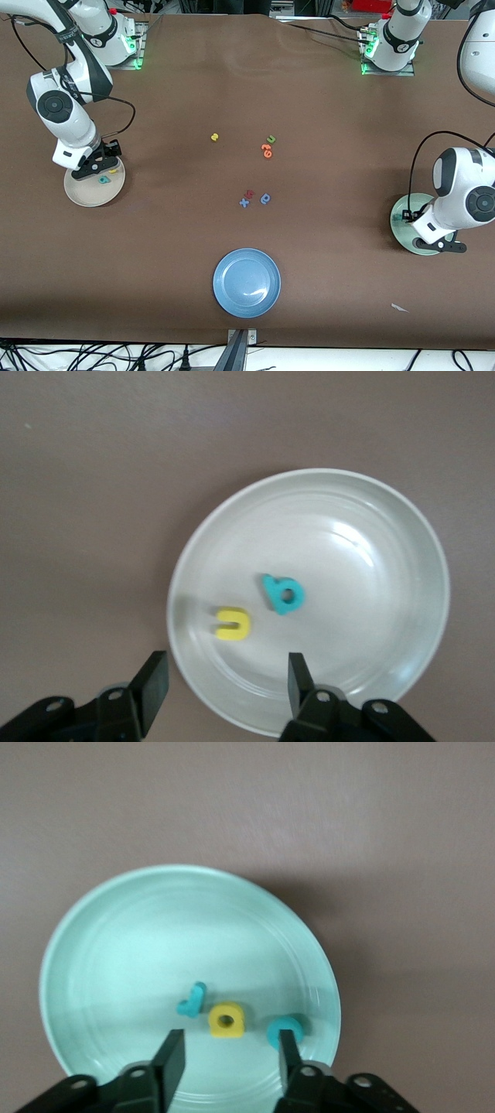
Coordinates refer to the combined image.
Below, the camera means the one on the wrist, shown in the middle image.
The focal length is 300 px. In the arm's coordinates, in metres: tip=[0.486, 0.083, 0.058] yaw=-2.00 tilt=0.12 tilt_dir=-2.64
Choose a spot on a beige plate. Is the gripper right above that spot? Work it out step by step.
Beige plate: pixel (371, 603)
Where the gripper would land: (226, 626)
Offset right in the picture ≈ 0.112 m
Offset up in the picture ≈ 0.010 m
Picture right, in the arm's axes = (cos(yaw), sin(yaw)) = (cos(-2.00), sin(-2.00)) = (-0.416, -0.909)
Picture up, in the arm's axes = (-sin(yaw), cos(yaw)) = (0.909, -0.416)
Move = offset right × picture right + offset up × picture up = 0.112 × (-0.416, -0.909) + 0.010 × (0.909, -0.416) = (-0.038, -0.106) m
Target = tip + move = (0.486, 0.083) + (-0.038, -0.106) = (0.448, -0.023) m
Distance to move = √((-0.038)² + (-0.106)²) = 0.113 m
Lined up (within 0.02 m)? 0.113 ≥ 0.02, so no
